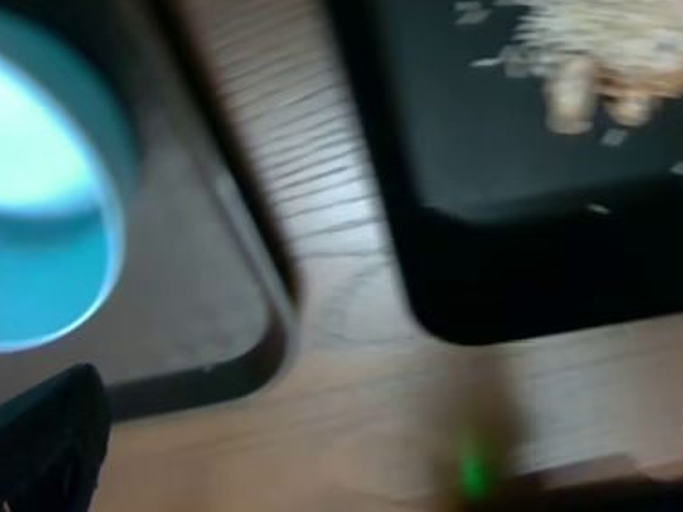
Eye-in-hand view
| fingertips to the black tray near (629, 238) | 16.6 centimeters |
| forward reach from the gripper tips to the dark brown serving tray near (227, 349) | 14.5 centimeters |
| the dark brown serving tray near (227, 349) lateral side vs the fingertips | left |
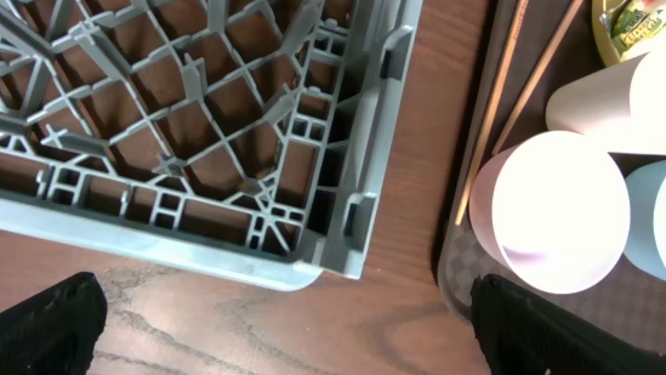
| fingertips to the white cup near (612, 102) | 30.0 centimeters |
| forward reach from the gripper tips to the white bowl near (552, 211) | 20.3 centimeters |
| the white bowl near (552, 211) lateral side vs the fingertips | right |
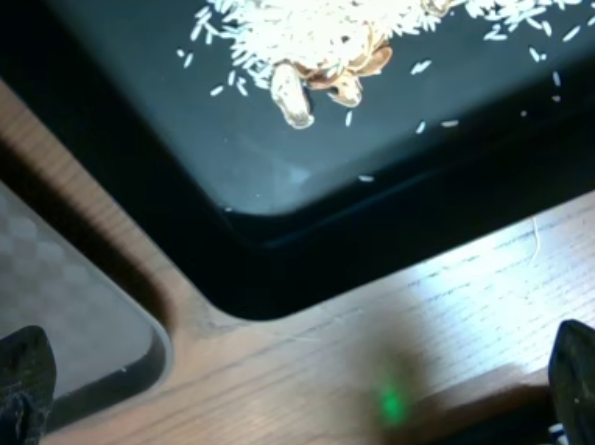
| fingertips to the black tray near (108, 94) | 14.7 centimeters |
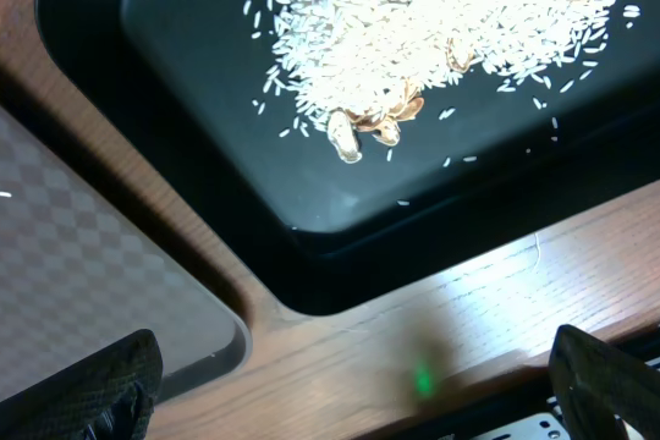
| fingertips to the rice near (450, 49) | 14.4 centimeters |
